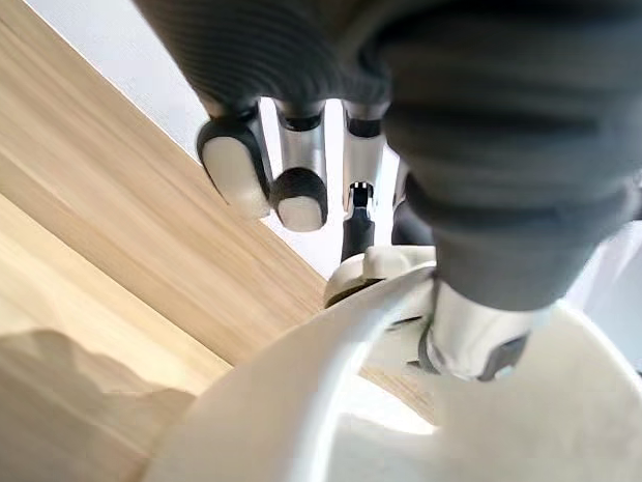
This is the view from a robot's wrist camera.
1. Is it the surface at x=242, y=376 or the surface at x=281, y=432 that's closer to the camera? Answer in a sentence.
The surface at x=281, y=432 sits closer.
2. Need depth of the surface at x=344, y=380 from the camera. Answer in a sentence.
The surface at x=344, y=380 sits about 6.1 centimetres away.
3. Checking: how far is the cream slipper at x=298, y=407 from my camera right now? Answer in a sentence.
It's roughly 5.9 centimetres from the lens.
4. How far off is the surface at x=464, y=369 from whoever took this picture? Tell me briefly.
About 7.3 centimetres from the camera.
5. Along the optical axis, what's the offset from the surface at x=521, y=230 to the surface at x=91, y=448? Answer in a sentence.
Depth difference is 3.4 centimetres.
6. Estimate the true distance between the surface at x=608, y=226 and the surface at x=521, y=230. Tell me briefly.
About 1.3 centimetres, straight-line.
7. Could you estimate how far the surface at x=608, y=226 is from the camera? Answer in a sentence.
The depth is 5.0 centimetres.
